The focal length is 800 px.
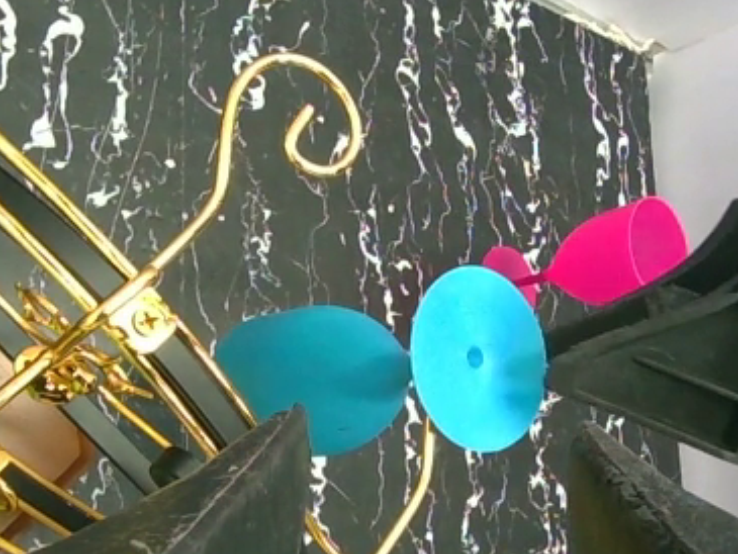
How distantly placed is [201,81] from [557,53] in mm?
431

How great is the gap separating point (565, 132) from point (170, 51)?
432 mm

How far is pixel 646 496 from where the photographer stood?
3.84 inches

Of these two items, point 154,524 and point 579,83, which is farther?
point 579,83

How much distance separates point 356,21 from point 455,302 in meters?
0.429

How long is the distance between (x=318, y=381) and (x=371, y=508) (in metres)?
0.262

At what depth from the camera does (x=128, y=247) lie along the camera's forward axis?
0.520 metres

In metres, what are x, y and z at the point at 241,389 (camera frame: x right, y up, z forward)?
(-0.063, -0.056, 0.398)

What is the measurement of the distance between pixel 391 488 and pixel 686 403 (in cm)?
35.2

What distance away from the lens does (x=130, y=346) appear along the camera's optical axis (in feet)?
0.686

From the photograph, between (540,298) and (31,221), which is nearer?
(31,221)

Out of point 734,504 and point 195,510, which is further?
point 734,504

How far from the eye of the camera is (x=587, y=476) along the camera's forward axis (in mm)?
121

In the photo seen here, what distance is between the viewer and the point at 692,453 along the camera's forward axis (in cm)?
87.3

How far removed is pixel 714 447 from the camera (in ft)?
0.937

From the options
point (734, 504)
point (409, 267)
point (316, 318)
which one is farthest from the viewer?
point (734, 504)

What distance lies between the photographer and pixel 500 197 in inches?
29.50

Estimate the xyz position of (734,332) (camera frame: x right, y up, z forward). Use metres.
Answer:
(0.138, -0.021, 0.286)

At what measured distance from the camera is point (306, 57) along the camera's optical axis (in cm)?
61.2

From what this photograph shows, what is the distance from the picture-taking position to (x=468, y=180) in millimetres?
725

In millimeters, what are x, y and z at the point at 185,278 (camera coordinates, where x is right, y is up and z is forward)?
(-121, -2, 540)

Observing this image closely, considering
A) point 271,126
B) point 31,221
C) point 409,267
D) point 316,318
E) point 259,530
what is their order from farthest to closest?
point 409,267
point 271,126
point 316,318
point 31,221
point 259,530

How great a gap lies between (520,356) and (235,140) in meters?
0.328
